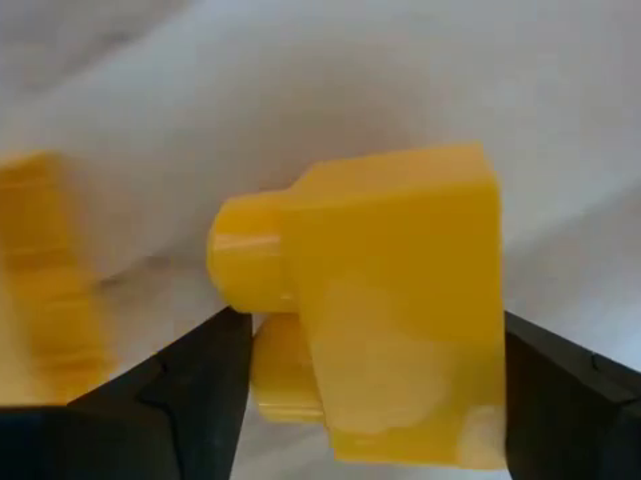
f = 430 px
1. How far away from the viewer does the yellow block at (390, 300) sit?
about 3.0 in
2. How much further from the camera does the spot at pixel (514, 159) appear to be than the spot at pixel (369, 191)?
about 1.3 in
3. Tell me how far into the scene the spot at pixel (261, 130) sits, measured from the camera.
about 4.0 in
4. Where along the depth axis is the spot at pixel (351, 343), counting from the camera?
about 3.2 in
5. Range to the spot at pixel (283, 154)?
about 4.0 in
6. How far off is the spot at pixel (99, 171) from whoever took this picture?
about 4.0 in
